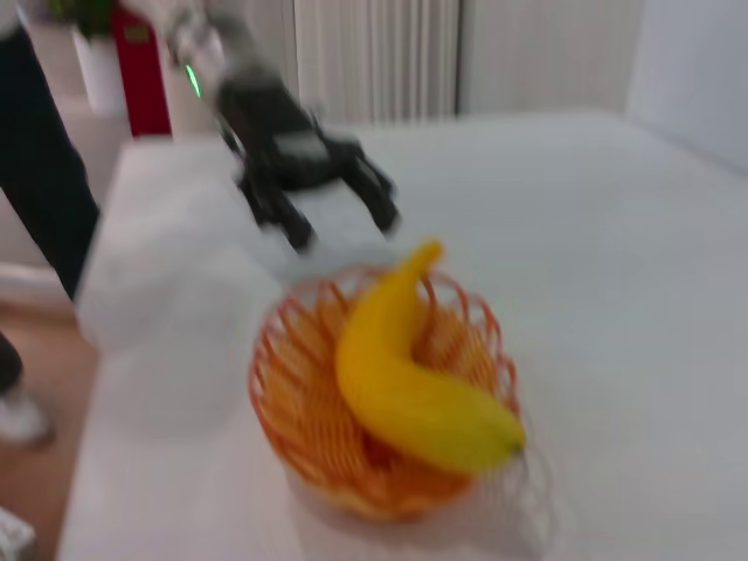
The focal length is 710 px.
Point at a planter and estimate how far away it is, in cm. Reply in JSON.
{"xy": [97, 53], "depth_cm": 312.7}
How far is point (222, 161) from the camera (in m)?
0.74
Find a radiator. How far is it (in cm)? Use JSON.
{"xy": [378, 59], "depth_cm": 191.2}
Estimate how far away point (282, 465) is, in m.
0.34
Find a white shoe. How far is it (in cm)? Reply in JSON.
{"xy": [25, 423], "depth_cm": 148.5}
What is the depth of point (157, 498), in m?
0.32
